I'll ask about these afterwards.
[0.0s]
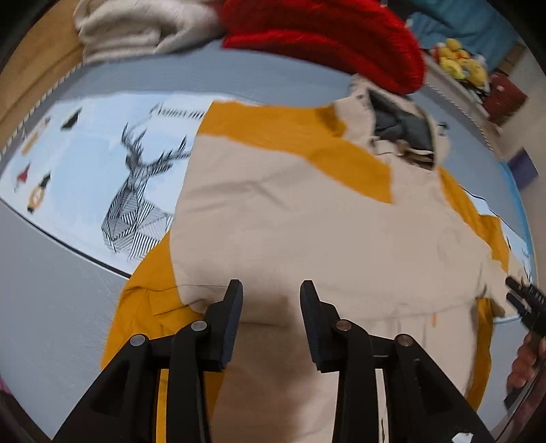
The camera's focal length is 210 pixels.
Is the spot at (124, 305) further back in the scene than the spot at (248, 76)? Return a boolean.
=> false
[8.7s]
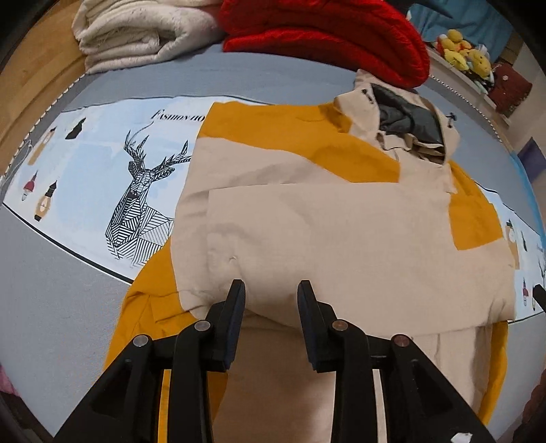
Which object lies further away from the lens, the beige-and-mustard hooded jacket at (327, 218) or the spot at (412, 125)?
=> spot at (412, 125)
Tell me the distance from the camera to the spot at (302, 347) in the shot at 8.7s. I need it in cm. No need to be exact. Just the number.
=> 16
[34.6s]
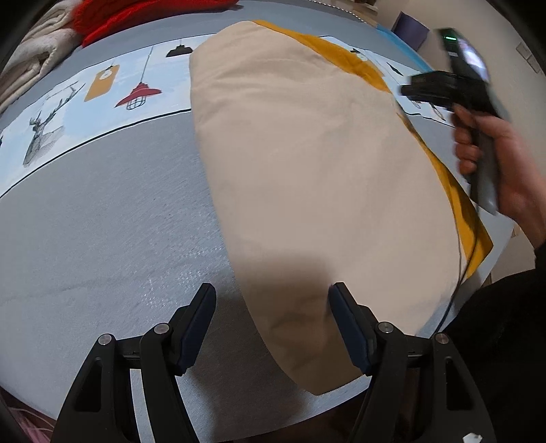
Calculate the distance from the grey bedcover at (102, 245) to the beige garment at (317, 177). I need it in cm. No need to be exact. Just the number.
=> 21
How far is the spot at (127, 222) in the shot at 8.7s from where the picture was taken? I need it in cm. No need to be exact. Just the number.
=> 20
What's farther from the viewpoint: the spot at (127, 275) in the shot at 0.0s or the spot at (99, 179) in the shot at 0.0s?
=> spot at (99, 179) in the shot at 0.0s
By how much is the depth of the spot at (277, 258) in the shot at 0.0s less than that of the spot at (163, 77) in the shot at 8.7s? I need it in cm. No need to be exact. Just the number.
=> 13
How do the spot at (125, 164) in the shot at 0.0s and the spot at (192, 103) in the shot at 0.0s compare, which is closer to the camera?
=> spot at (125, 164) in the shot at 0.0s
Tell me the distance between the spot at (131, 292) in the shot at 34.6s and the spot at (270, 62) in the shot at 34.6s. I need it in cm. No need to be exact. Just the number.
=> 25
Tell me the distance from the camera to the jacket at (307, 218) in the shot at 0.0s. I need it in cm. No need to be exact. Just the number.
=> 21
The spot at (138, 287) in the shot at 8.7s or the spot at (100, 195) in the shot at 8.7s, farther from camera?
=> spot at (100, 195) in the shot at 8.7s
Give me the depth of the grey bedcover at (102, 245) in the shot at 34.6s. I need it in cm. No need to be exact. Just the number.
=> 16
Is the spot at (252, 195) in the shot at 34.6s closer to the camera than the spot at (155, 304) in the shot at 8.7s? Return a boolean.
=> true
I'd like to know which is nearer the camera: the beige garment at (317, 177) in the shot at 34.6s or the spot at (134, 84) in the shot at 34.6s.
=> beige garment at (317, 177) in the shot at 34.6s
